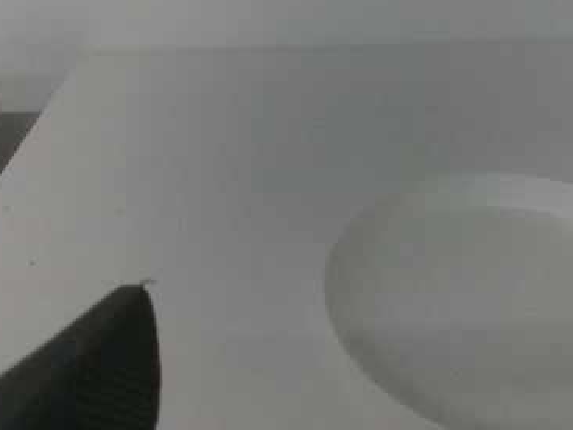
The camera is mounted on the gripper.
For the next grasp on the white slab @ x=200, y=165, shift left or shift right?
left
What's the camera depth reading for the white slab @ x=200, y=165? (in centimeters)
47.7
